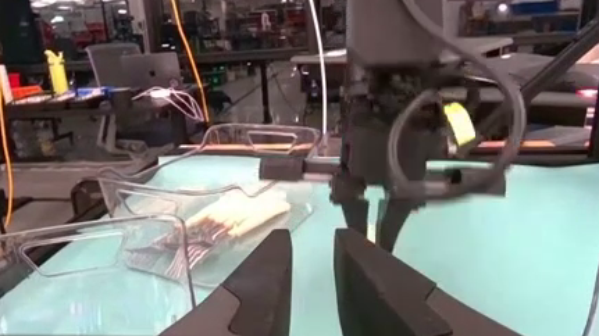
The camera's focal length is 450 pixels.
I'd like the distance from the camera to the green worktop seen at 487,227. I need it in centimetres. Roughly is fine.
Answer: It's about 54 cm away.
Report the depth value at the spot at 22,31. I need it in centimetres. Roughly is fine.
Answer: Around 307 cm.
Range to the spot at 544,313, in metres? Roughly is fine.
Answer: Depth: 0.39 m.
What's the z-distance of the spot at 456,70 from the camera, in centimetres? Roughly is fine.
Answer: About 28 cm from the camera.
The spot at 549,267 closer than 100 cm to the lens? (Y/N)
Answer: Y
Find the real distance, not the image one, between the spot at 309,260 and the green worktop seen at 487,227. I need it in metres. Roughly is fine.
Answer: Estimated: 0.22 m.
